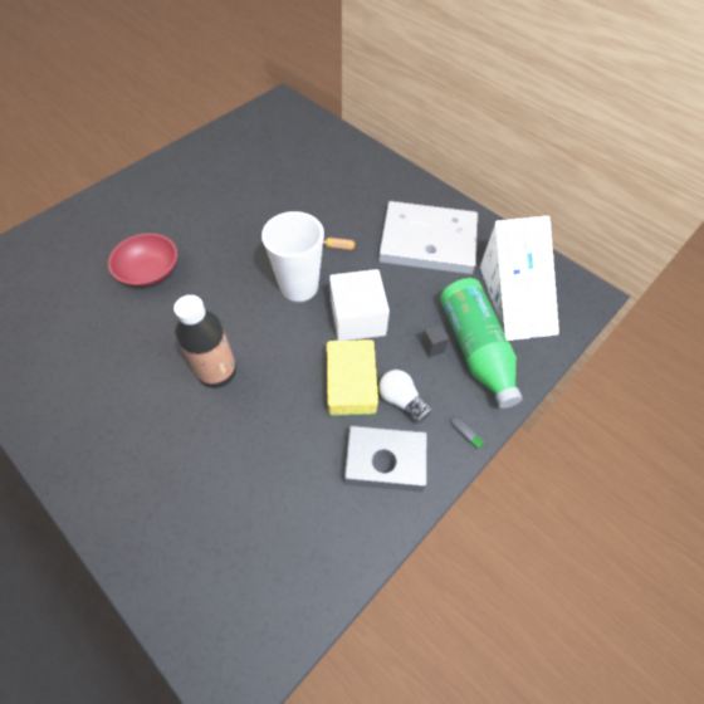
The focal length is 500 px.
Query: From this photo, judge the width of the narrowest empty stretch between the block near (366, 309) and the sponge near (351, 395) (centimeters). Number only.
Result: 2
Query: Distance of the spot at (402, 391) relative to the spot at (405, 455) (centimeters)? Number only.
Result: 8
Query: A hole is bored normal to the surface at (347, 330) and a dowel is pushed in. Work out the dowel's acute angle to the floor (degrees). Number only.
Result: 0
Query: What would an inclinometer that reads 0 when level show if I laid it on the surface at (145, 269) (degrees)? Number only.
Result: 0
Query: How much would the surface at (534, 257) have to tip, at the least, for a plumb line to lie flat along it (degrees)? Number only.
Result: 55
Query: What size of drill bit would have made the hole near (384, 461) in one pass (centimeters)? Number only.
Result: 3
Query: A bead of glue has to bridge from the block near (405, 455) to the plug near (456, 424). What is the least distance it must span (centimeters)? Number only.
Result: 4
